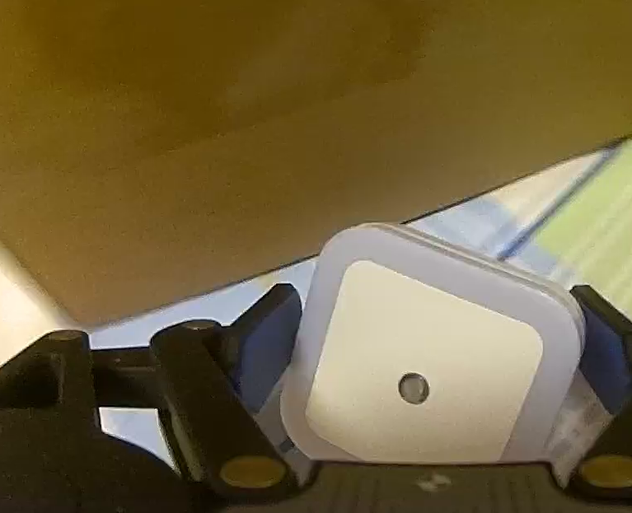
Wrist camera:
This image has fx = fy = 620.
The photo places the white square night light at pixel <430, 365> at a depth of 11.6 cm.
The photo places the surface at <123, 116> at a depth of 12.9 cm.
The surface at <339, 388> has a depth from the camera of 12.6 cm.
Between the open cardboard box at pixel <352, 19> and the surface at <349, 510>, the one lying at greater depth is the open cardboard box at pixel <352, 19>.
